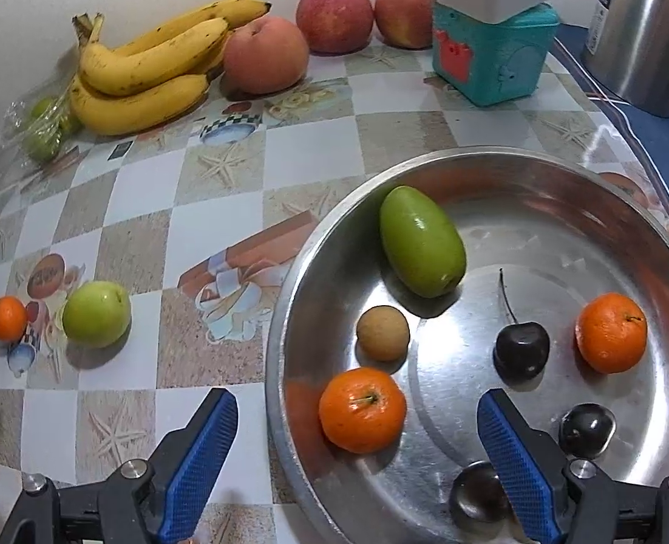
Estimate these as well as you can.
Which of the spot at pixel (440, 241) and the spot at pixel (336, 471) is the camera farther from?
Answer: spot at pixel (440, 241)
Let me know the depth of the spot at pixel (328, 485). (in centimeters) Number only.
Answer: 13.4
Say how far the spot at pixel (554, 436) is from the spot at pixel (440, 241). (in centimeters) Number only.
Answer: 11.3
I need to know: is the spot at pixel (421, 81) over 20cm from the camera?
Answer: Yes.
